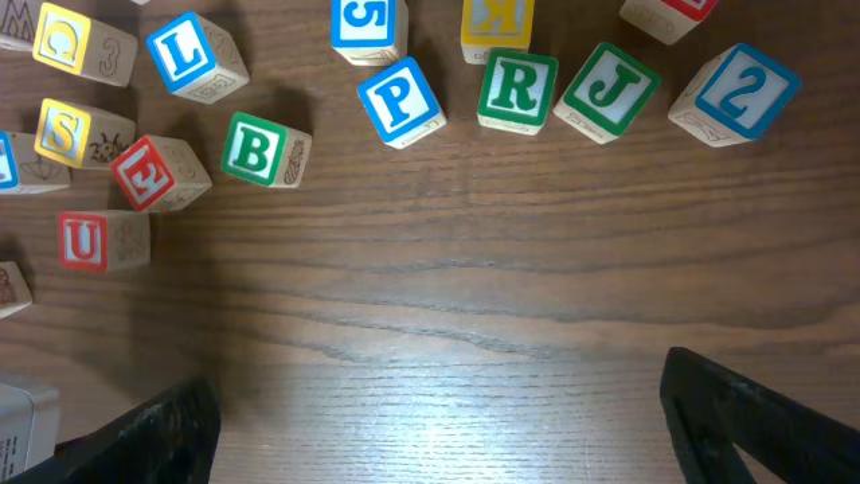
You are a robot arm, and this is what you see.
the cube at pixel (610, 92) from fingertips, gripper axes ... Right: 7.7 cm, up: 5.2 cm and forward: 12.0 cm.
